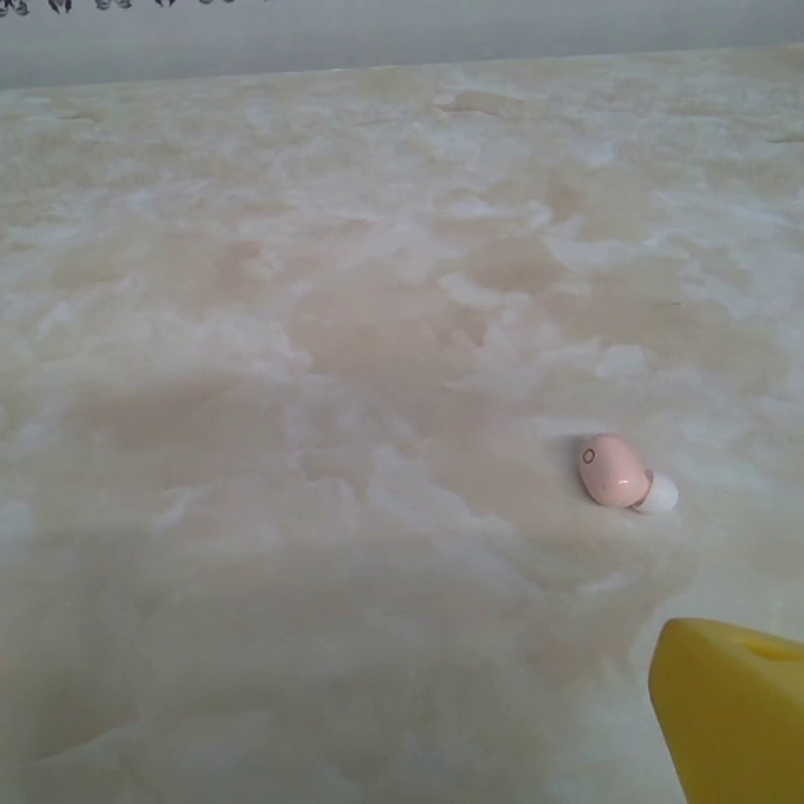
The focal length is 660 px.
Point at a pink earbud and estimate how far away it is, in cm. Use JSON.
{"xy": [617, 478], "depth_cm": 17.7}
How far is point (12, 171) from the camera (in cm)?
33.0
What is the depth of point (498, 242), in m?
0.27
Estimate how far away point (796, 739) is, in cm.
6.6
